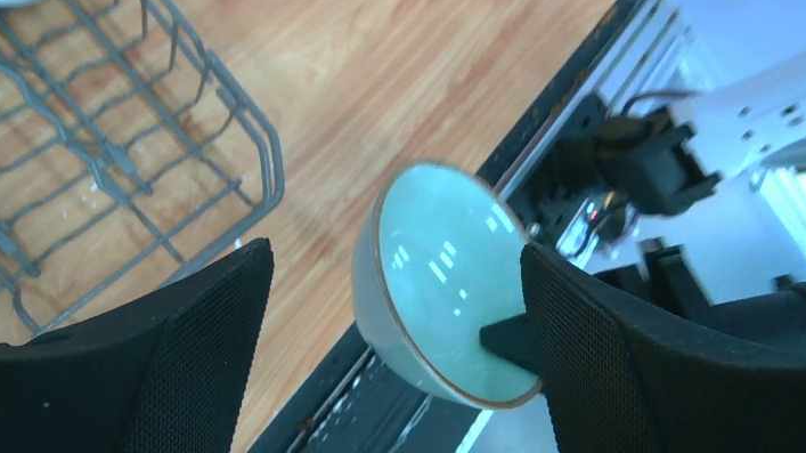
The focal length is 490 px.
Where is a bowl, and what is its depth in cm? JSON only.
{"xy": [436, 273], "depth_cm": 26.3}
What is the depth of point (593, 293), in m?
0.097
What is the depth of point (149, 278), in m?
0.347
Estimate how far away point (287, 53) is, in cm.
41.0
